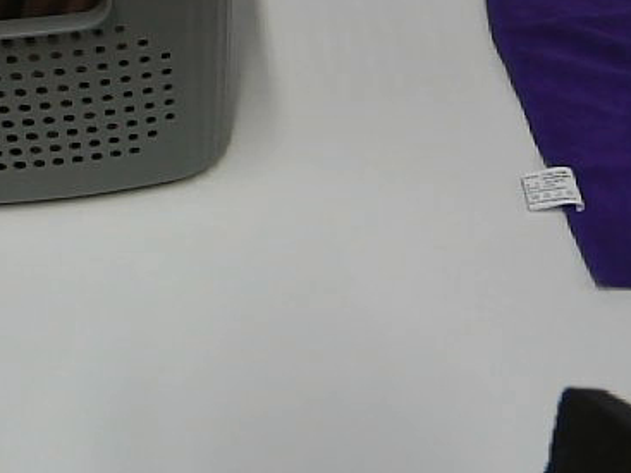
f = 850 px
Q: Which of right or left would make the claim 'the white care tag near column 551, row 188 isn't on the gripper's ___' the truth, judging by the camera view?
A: Left.
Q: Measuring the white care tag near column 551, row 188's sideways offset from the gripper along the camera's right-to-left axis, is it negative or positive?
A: Negative.
